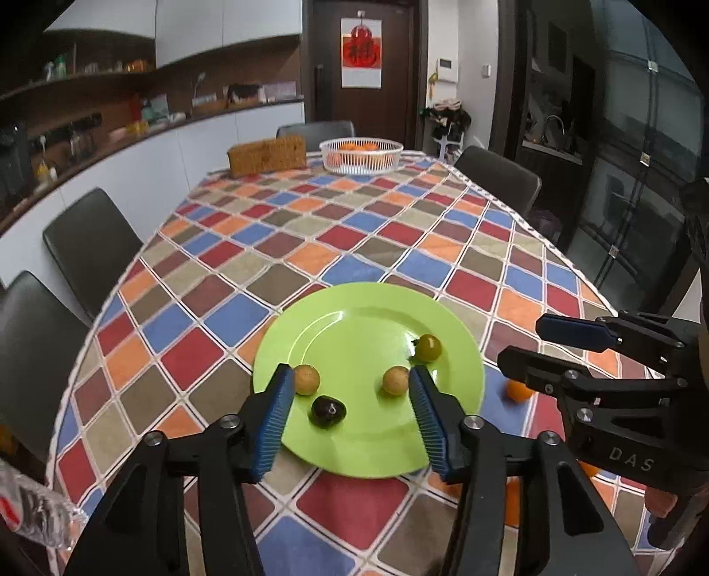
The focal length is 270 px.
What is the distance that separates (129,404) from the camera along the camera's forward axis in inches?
8.43

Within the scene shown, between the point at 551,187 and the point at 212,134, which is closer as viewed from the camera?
the point at 212,134

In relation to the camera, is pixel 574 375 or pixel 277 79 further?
pixel 277 79

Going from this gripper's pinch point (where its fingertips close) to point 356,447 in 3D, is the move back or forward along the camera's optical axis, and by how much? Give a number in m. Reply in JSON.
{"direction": "forward", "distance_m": 0.063}

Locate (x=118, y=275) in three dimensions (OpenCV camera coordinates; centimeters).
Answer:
(-82.8, -9.0, 70.7)

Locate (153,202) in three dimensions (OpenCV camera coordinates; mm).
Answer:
(-1066, -531, 1118)

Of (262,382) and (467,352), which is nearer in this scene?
(262,382)

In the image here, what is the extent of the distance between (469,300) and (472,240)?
171 millimetres

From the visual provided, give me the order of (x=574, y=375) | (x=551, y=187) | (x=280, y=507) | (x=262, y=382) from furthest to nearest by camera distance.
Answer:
(x=551, y=187), (x=262, y=382), (x=280, y=507), (x=574, y=375)

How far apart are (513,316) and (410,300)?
0.15 meters

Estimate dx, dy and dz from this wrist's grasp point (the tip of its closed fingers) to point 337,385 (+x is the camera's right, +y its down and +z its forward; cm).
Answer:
(-1.3, 4.4, 11.5)

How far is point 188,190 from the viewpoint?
1579mm

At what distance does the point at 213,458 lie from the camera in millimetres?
62

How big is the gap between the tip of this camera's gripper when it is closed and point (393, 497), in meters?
0.13

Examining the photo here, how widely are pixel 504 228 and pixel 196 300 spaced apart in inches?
23.23

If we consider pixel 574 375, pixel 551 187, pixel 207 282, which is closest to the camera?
pixel 574 375

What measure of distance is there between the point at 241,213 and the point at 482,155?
2.348 feet

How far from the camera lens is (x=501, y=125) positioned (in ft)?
4.44

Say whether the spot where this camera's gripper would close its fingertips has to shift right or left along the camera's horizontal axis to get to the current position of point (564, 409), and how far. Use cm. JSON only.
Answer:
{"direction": "right", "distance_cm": 8.2}

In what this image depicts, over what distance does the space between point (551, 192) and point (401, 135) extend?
4.670ft

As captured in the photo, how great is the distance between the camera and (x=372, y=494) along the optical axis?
17.5 centimetres

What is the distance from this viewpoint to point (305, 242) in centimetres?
44.2

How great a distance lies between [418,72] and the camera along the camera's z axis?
1.58 metres

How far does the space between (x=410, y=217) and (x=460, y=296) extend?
0.23 metres

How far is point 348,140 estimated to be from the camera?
83.7cm

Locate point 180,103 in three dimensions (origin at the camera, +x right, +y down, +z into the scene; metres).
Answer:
(-1.296, -1.496, 1.350)

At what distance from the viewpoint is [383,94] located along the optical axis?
1.79m
